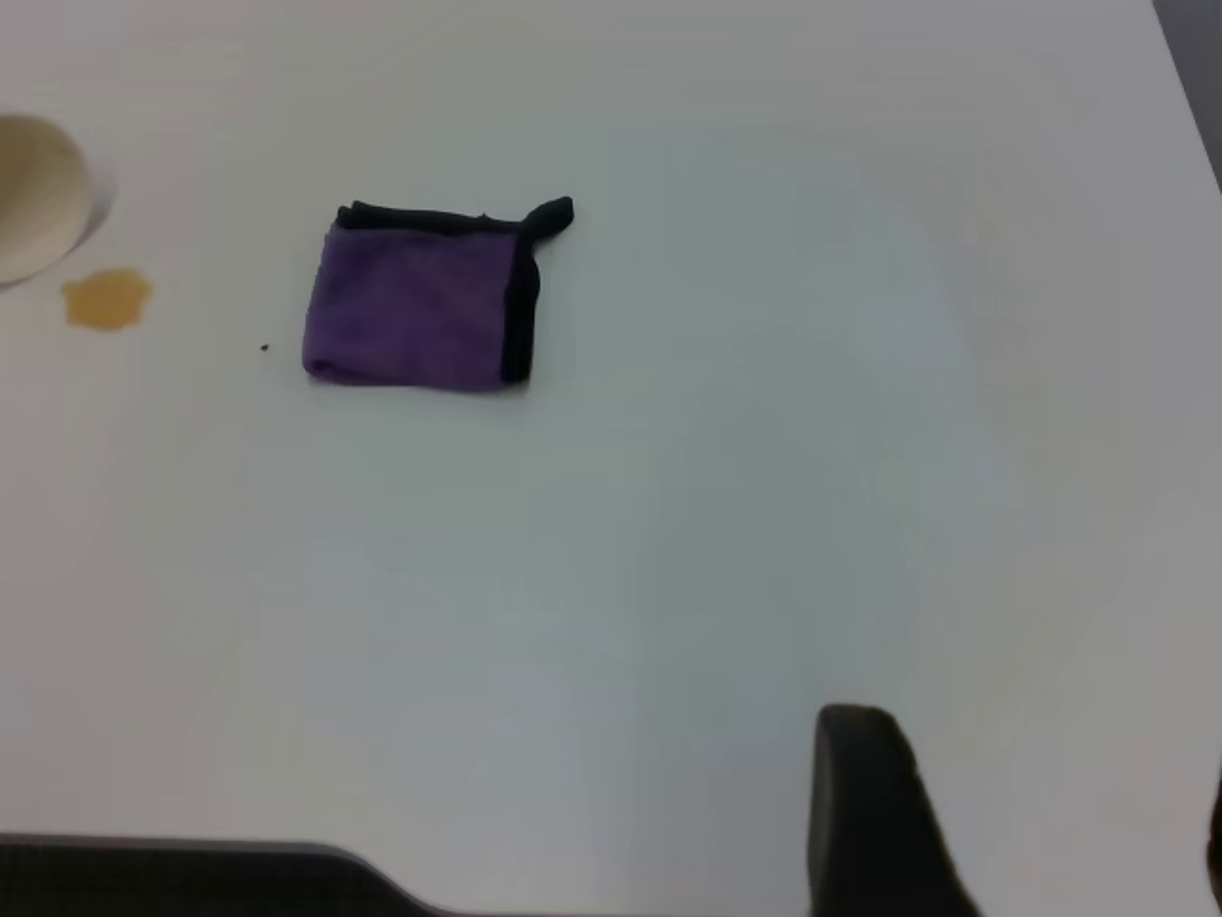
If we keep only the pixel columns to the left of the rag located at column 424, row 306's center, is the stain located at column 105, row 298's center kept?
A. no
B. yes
B
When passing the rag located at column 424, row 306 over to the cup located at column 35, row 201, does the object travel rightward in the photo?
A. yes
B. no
B
